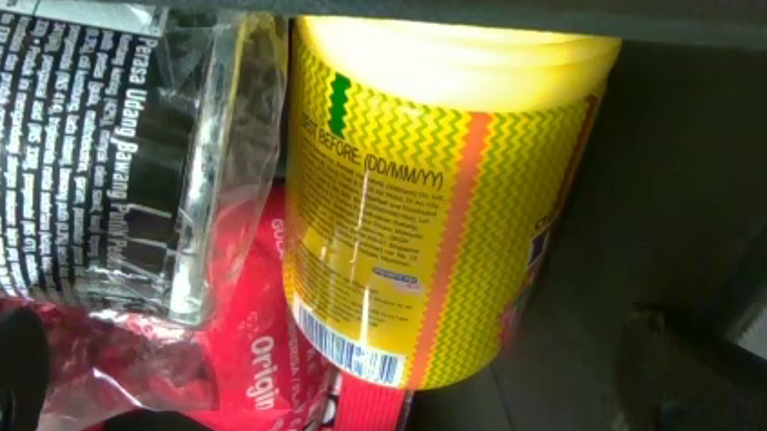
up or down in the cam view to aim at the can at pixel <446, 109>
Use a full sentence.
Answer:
For the fingers to point right at the can at pixel <446, 109>, the wrist-cam view says move up.
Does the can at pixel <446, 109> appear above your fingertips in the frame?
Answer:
Yes.
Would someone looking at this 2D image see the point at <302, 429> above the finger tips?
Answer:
No.
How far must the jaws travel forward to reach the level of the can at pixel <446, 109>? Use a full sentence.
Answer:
Measured along the approach axis, the fingertips are short of the can at pixel <446, 109> by 0.4 inches.
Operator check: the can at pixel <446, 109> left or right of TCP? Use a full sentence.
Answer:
To line up with the can at pixel <446, 109>, the gripper must shift right.
